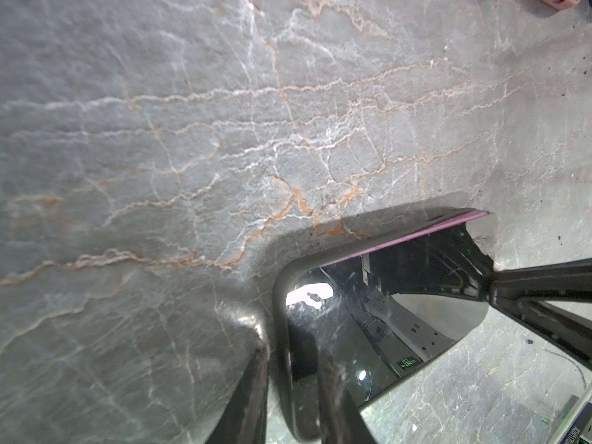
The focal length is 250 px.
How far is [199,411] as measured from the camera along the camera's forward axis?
0.088 m

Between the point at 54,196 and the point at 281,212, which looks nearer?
the point at 54,196

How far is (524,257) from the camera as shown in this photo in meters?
0.225

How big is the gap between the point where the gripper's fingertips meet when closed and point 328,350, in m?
0.018

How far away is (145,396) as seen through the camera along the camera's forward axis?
78 mm

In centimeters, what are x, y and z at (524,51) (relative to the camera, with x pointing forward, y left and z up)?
(19.0, -17.2, 12.1)

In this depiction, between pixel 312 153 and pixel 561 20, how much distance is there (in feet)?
0.955

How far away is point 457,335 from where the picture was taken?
0.149 meters

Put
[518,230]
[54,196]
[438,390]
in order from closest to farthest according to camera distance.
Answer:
[54,196]
[438,390]
[518,230]

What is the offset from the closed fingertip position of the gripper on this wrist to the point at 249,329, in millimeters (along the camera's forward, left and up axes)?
(0, 14, 11)

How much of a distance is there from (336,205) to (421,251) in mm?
48

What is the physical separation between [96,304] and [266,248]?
54 mm

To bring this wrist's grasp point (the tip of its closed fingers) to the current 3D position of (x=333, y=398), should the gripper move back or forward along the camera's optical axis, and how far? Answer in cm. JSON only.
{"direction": "back", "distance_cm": 2.5}

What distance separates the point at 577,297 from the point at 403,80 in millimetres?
136

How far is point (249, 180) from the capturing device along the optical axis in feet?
0.294

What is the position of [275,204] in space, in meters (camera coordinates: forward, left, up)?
(0.096, 0.008, 0.007)

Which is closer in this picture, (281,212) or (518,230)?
(281,212)

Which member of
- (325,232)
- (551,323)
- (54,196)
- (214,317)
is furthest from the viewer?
(551,323)

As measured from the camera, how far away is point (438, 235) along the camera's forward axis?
0.412 feet

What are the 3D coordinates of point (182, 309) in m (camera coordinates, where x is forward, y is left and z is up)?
(0.082, 0.038, -0.027)

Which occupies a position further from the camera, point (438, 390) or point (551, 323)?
point (438, 390)

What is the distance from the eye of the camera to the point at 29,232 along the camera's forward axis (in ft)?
0.200

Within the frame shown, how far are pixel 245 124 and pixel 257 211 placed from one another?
1.16 inches

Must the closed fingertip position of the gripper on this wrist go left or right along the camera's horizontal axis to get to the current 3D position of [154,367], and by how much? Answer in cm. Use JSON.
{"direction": "left", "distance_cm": 4.3}

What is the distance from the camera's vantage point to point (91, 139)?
2.58 inches

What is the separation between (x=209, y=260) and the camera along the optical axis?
8.5 centimetres
